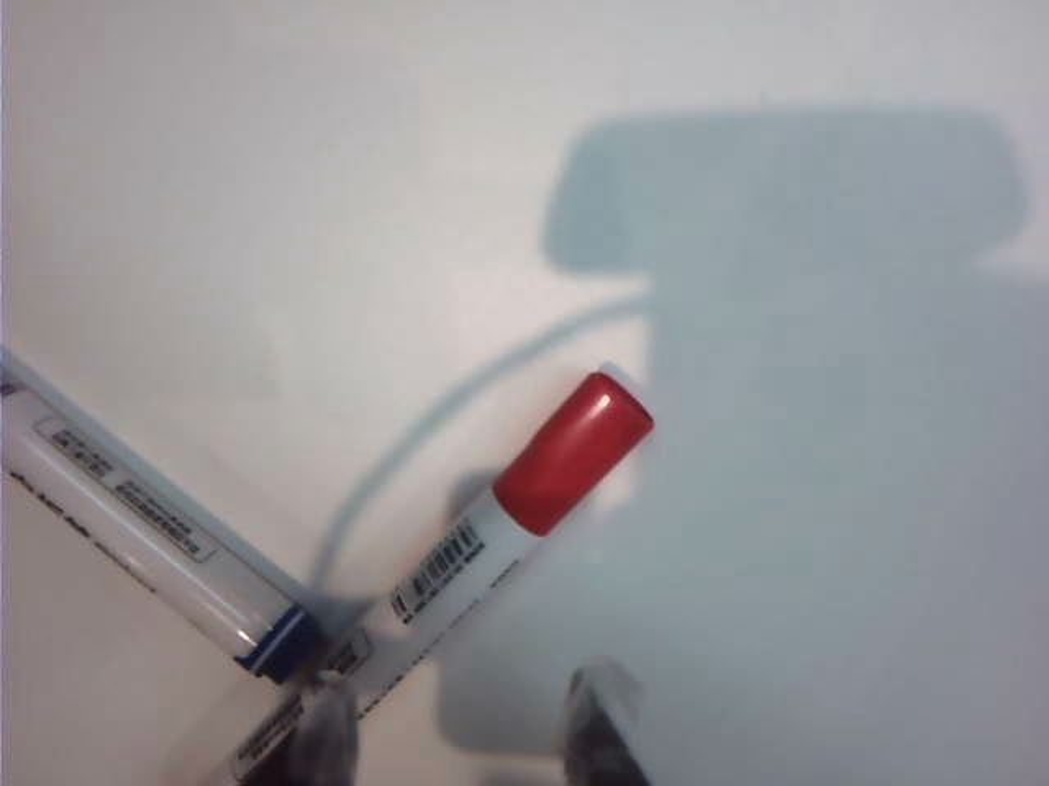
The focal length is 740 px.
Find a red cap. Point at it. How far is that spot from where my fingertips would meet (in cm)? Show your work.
Where the fingertips would meet: at (464, 680), depth ≈ 9.6 cm
Red cap: at (599, 421), depth ≈ 13.6 cm
Forward = object depth − fingertip depth = 13.6 − 9.6 = 4.0 cm
Right of the fingertips ≈ 2.1 cm
Down from the fingertips ≈ -3.1 cm
Total distance = √(forward² + right² + down²) = √(4.0² + 2.1² + (-3.1)²) = 5.5 cm
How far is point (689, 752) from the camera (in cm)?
15.9
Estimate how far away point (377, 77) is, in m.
0.143
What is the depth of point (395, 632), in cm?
14.8
